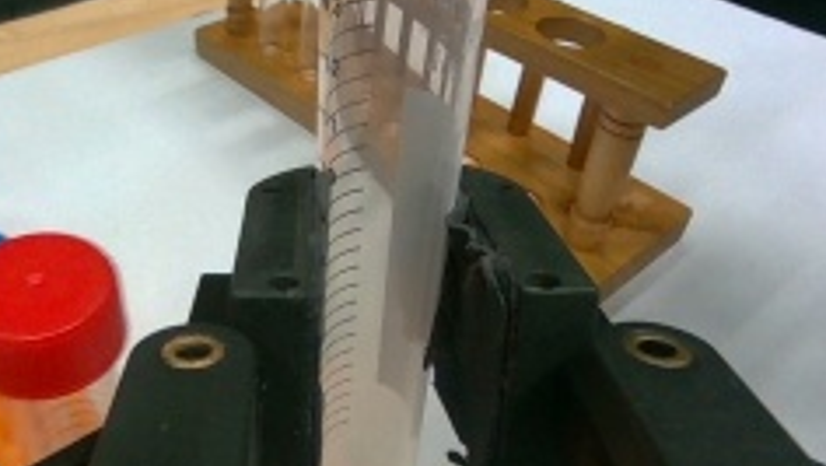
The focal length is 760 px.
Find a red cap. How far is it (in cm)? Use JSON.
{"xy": [36, 306], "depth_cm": 9.4}
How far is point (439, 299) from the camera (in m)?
0.09
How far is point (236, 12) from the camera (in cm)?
38.2
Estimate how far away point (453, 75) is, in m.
0.07
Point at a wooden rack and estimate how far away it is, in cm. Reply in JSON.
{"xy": [638, 82], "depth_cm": 22.2}
